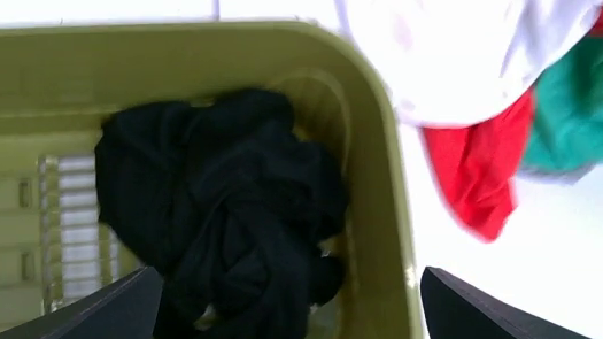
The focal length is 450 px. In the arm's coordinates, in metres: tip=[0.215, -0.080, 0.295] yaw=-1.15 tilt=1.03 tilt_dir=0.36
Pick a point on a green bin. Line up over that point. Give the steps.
Green bin: at (17, 100)
Going straight down, the gripper lands at: (266, 282)
Gap right in the picture ≈ -0.190 m
Gap up in the picture ≈ 0.138 m
Picture right, in the arm's axes = (cos(yaw), sin(yaw)) = (cos(-1.15), sin(-1.15)) = (0.408, -0.913)
Picture up, in the arm's axes = (-sin(yaw), cos(yaw)) = (0.913, 0.408)
Move = gap right * picture right + gap up * picture up = -0.190 * (0.408, -0.913) + 0.138 * (0.913, 0.408) = (0.048, 0.230) m
Goal = tip + move = (0.215, -0.080) + (0.048, 0.230) = (0.263, 0.150) m
Distance to move = sqrt(0.048^2 + 0.230^2) = 0.235 m
Lined up already (within 0.02 m)? 0.235 >= 0.02, so no
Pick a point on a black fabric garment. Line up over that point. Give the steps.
Black fabric garment: at (226, 203)
Going straight down, the gripper lands at: (266, 282)
Gap right in the picture ≈ -0.030 m
Gap up in the picture ≈ 0.058 m
Picture right, in the arm's axes = (cos(yaw), sin(yaw)) = (cos(-1.15), sin(-1.15)) = (0.408, -0.913)
Picture up, in the arm's axes = (-sin(yaw), cos(yaw)) = (0.913, 0.408)
Move = gap right * picture right + gap up * picture up = -0.030 * (0.408, -0.913) + 0.058 * (0.913, 0.408) = (0.041, 0.051) m
Goal = tip + move = (0.215, -0.080) + (0.041, 0.051) = (0.256, -0.029) m
Distance to move = sqrt(0.041^2 + 0.051^2) = 0.065 m
Lined up already (within 0.02 m)? 0.065 >= 0.02, so no
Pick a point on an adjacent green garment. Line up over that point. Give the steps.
Adjacent green garment: at (588, 118)
Going straight down, the gripper lands at: (266, 282)
Gap right in the picture ≈ 0.311 m
Gap up in the picture ≈ 0.156 m
Picture right, in the arm's axes = (cos(yaw), sin(yaw)) = (cos(-1.15), sin(-1.15)) = (0.408, -0.913)
Picture up, in the arm's axes = (-sin(yaw), cos(yaw)) = (0.913, 0.408)
Move = gap right * picture right + gap up * picture up = 0.311 * (0.408, -0.913) + 0.156 * (0.913, 0.408) = (0.269, -0.220) m
Goal = tip + move = (0.215, -0.080) + (0.269, -0.220) = (0.484, -0.300) m
Distance to move = sqrt(0.269^2 + (-0.220)^2) = 0.348 m
Lined up already (within 0.02 m)? 0.348 >= 0.02, so no
